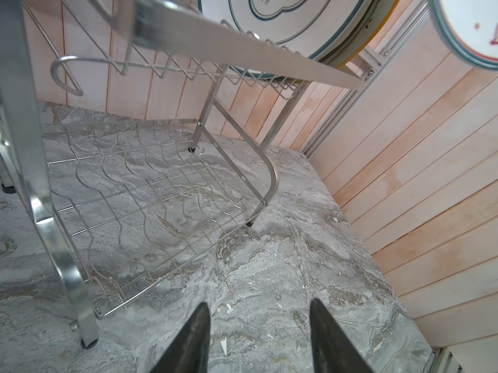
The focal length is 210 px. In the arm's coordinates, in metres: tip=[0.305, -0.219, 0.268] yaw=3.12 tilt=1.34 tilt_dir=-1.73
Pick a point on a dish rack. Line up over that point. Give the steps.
Dish rack: pixel (11, 113)
Spot straight below the gripper: below the image
Error right in the image: about -0.134 m
Error up in the image: about 0.062 m
Image right, in the arm's axes = (cos(yaw), sin(yaw)) = (cos(3.12), sin(3.12)) = (-1.000, 0.022)
Image up, in the arm's axes = (-sin(yaw), cos(yaw)) = (-0.022, -1.000)
Move = error right * image right + error up * image up = -0.134 * (-1.000, 0.022) + 0.062 * (-0.022, -1.000) = (0.133, -0.065) m
Goal = tip + move = (0.305, -0.219) + (0.133, -0.065) = (0.438, -0.284) m
Length of the move = sqrt(0.133^2 + (-0.065)^2) = 0.148 m
Lined up already (within 0.02 m)? 0.148 >= 0.02, so no
